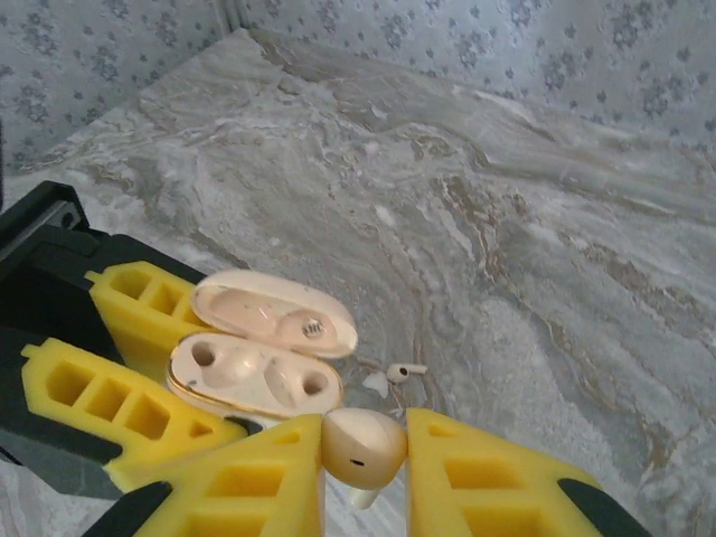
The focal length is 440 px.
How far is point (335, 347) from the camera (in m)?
0.142
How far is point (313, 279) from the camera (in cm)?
40.6
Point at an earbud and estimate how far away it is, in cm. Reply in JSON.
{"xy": [364, 445], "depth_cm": 8.1}
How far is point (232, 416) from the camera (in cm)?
12.9
